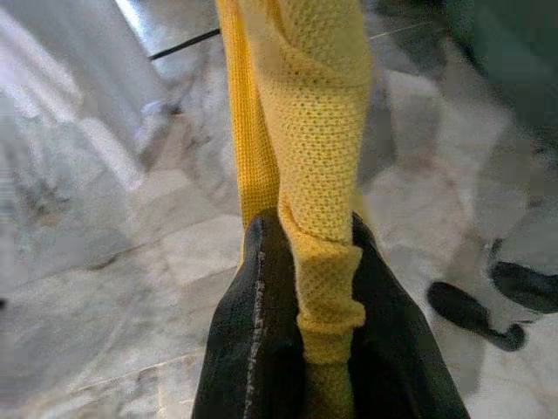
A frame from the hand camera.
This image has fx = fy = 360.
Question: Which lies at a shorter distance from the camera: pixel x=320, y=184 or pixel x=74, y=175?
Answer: Pixel x=320, y=184 is nearer.

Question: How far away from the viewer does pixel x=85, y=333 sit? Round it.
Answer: Around 33 inches.

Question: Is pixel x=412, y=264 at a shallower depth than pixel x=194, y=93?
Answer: Yes.

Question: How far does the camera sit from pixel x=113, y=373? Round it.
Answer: Close to 31 inches.

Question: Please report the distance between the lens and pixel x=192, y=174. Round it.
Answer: Maybe 38 inches.

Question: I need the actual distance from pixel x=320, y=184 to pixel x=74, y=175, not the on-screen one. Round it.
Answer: Somewhere around 46 inches.

